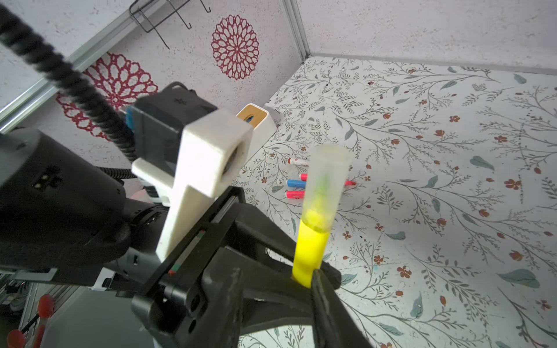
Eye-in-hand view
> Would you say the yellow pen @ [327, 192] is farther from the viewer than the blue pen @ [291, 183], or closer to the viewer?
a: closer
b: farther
a
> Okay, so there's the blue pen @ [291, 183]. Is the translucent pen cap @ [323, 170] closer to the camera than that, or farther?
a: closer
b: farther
a
